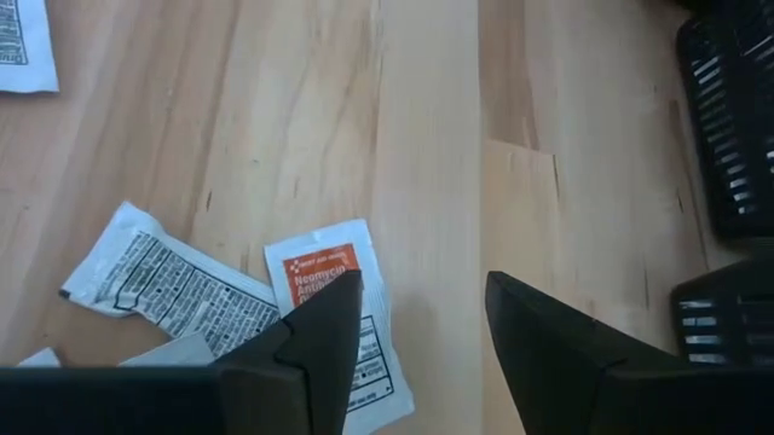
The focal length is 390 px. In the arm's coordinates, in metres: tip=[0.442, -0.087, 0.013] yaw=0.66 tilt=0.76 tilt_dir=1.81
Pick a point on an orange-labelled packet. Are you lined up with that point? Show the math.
Orange-labelled packet: pixel (374, 299)
Spot straight below the gripper: (394, 294)
Offset right in the image ≈ -0.008 m
Offset up in the image ≈ -0.002 m
Image right, in the arm's axes = (cos(yaw), sin(yaw)) = (cos(0.66), sin(0.66)) = (0.790, 0.613)
Image up, in the arm's axes = (-sin(yaw), cos(yaw)) = (-0.613, 0.790)
Move = offset right * image right + offset up * image up = -0.008 * (0.790, 0.613) + (-0.002) * (-0.613, 0.790) = (-0.005, -0.006) m
New position = tip + move = (0.442, -0.087) + (-0.005, -0.006) = (0.437, -0.093) m
Distance to move = sqrt((-0.005)^2 + (-0.006)^2) = 0.008 m
Lined up (within 0.02 m)? 0.008 < 0.02, so yes
